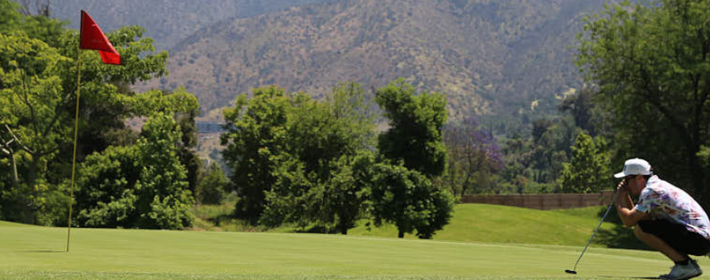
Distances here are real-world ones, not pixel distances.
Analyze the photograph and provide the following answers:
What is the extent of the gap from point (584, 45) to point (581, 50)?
0.86 metres

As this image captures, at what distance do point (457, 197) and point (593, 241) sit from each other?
39.2 ft

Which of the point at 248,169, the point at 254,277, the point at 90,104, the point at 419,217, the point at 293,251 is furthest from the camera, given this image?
the point at 248,169

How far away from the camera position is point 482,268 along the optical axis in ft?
46.4

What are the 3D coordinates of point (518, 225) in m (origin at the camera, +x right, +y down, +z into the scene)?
(12.66, 6.58, 58.40)

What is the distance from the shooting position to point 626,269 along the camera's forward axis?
14.9 meters

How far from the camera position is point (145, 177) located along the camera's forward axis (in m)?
50.2

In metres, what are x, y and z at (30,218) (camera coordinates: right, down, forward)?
(-21.85, 5.29, 51.37)

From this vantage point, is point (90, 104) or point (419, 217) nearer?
point (419, 217)

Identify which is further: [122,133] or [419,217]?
[122,133]

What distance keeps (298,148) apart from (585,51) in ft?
75.2

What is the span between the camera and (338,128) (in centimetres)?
5799

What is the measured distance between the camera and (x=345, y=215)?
4942cm

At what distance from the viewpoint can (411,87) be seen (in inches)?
1801

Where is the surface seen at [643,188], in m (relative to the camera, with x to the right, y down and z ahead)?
(4.37, 0.74, 11.41)

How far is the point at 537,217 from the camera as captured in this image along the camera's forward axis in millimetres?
61897

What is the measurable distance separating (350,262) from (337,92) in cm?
4534

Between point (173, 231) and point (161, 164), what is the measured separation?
76.6ft

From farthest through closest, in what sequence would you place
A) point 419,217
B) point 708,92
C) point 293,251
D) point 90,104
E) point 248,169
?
point 248,169
point 90,104
point 708,92
point 419,217
point 293,251

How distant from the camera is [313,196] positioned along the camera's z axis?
51.8 metres

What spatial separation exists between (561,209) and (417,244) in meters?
47.8

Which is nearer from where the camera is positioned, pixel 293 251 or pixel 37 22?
pixel 293 251

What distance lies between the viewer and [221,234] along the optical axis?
90.9 feet
